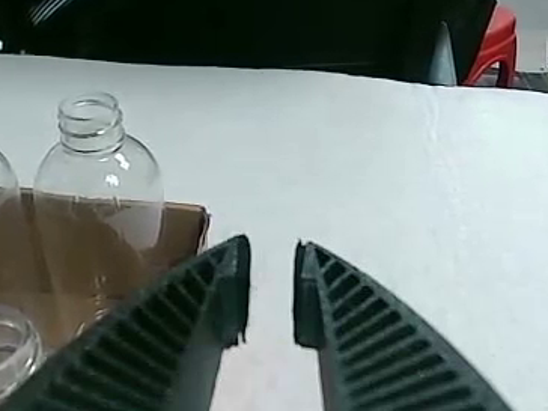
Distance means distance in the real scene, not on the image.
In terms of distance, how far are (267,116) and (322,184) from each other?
0.078 meters

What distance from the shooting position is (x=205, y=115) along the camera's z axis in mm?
431

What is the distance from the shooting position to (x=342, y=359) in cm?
10.3

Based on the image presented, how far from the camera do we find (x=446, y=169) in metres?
0.395

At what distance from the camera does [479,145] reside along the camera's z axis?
1.369 feet

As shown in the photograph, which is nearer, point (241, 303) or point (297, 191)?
point (241, 303)

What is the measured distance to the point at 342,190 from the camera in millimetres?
374

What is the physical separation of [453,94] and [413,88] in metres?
0.028

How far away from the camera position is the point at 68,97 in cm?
44.1

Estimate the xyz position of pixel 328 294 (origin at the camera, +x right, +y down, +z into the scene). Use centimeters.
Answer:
(1.0, 1.6, 12.1)

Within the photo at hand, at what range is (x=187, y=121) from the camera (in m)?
0.424

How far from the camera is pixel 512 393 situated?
0.274 m

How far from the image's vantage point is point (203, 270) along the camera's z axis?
12.5 centimetres

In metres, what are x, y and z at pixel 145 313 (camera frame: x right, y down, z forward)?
(-0.020, 0.017, 0.108)

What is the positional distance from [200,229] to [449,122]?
0.231 meters

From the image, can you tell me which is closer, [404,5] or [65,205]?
[65,205]

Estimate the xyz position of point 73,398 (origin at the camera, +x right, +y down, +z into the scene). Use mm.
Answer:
(-26, 25, 91)

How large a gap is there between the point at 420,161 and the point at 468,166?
0.029m

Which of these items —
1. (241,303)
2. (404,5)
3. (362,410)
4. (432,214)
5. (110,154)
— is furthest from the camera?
(404,5)

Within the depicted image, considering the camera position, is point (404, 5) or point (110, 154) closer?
point (110, 154)

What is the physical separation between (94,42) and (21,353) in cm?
62.4

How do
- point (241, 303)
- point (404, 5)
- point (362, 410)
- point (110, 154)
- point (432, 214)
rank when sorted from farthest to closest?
point (404, 5)
point (432, 214)
point (110, 154)
point (241, 303)
point (362, 410)

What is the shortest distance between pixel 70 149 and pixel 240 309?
0.349 ft
